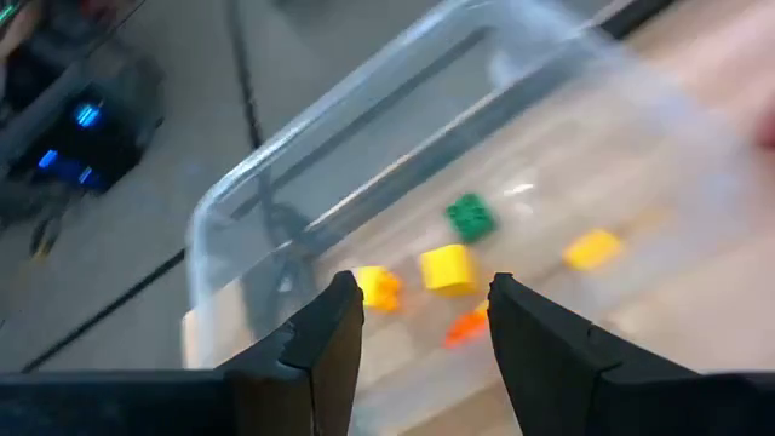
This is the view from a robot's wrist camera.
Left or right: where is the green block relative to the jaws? right
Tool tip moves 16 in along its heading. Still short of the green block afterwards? No.
